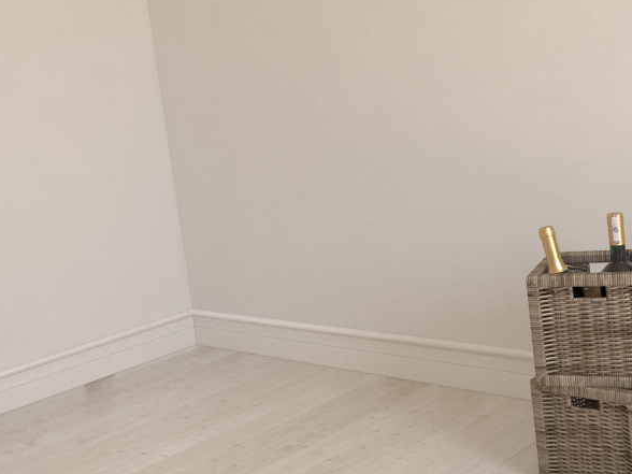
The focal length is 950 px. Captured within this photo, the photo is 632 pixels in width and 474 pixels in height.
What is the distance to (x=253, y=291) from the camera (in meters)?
3.82

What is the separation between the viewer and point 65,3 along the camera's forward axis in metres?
3.64

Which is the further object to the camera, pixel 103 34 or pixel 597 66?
pixel 103 34

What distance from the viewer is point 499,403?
9.79ft

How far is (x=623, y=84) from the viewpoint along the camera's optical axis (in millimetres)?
2572

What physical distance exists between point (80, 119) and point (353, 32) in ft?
3.94

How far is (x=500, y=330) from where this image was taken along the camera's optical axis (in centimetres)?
302

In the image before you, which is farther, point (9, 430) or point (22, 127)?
point (22, 127)

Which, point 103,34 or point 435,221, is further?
point 103,34

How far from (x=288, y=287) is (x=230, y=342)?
46cm

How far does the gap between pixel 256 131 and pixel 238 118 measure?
110mm

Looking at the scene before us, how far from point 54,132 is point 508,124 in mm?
1770

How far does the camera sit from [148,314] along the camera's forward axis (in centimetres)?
396

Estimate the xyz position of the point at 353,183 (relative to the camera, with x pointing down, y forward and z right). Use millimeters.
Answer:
(-189, 3322, 129)

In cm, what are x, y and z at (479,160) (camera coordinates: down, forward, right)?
(-24, 294, 50)

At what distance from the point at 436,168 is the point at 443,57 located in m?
0.35

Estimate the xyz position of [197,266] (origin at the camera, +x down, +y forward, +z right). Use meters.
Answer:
(0.12, 4.04, -0.51)

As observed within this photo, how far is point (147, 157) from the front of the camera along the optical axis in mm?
3939

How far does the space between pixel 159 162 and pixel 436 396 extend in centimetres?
160

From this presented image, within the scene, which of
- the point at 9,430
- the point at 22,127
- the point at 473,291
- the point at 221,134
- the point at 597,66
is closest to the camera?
the point at 597,66

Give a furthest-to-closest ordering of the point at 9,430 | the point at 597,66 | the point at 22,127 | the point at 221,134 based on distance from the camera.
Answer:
the point at 221,134 → the point at 22,127 → the point at 9,430 → the point at 597,66

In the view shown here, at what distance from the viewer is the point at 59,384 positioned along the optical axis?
3652 mm

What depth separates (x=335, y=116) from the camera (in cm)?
331
